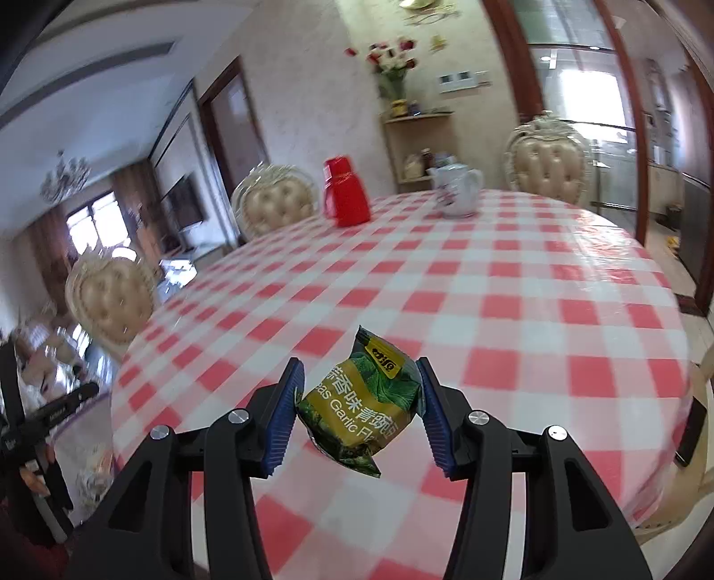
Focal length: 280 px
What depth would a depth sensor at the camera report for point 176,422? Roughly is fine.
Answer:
about 27 cm
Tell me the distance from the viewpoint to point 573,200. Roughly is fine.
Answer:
about 96 cm
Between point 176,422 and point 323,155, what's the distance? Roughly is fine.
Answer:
about 168 cm
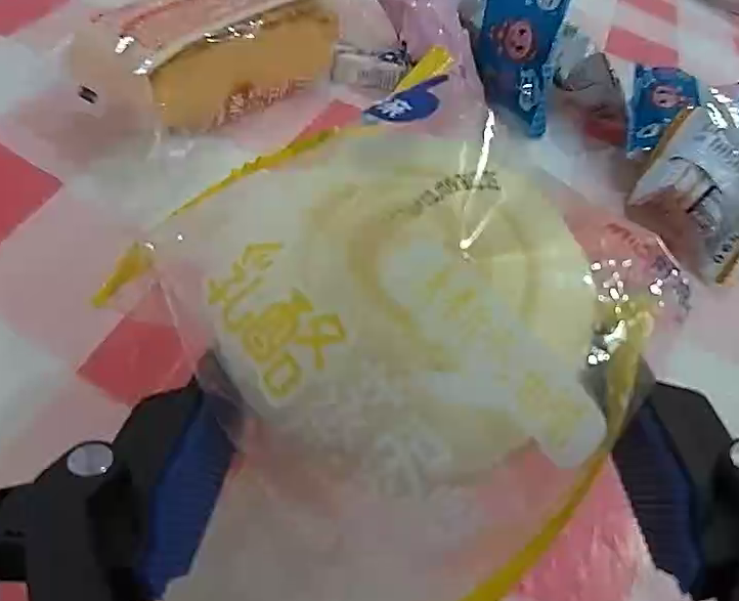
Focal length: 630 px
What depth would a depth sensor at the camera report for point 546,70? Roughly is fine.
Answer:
about 26 cm
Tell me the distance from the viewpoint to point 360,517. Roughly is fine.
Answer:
about 9 cm
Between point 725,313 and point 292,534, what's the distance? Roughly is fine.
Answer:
about 18 cm
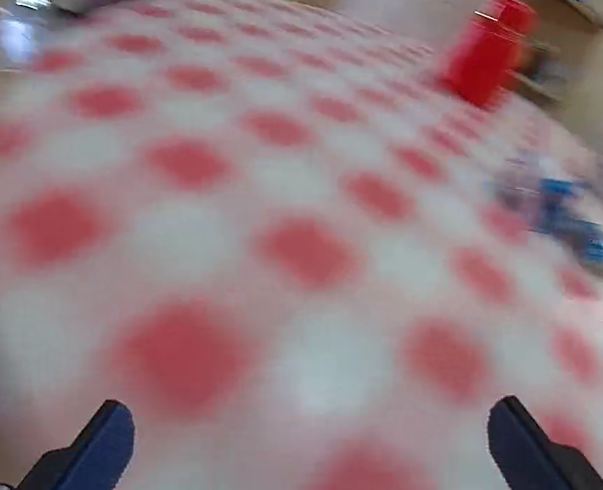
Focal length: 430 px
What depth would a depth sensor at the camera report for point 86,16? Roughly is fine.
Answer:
about 243 cm
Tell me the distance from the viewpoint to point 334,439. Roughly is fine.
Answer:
about 19 cm
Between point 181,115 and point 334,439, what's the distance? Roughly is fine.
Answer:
about 29 cm
